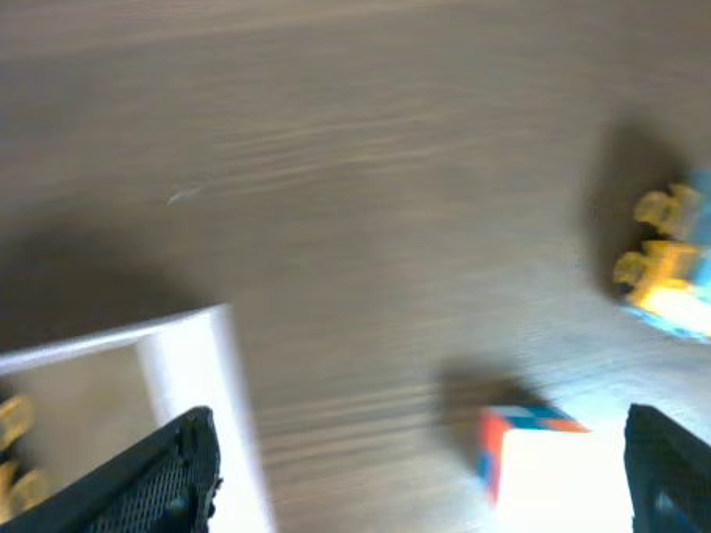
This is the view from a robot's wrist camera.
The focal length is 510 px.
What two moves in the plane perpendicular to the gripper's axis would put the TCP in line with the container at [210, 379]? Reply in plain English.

The alignment correction needed for the container at [210, 379] in the tool frame is 12.3cm left and 13.0cm down.

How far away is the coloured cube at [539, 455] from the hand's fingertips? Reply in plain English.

The gap between the jaw tips and the coloured cube at [539, 455] is about 22.0cm.

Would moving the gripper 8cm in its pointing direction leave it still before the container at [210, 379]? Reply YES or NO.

YES

